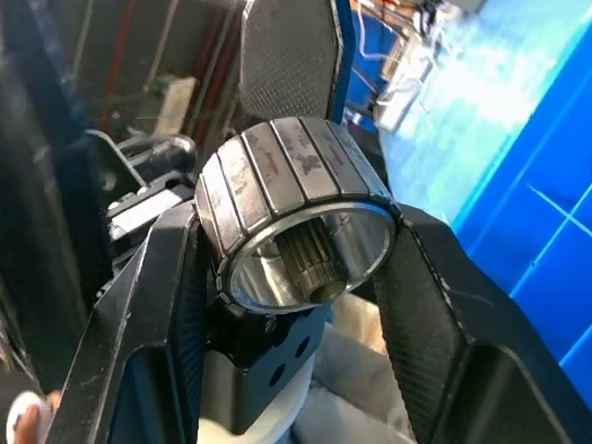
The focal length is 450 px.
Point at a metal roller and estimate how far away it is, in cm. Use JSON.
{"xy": [296, 211], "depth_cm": 7.1}
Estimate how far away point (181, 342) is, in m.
0.065
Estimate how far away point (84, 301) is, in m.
0.083
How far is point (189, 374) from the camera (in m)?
0.068
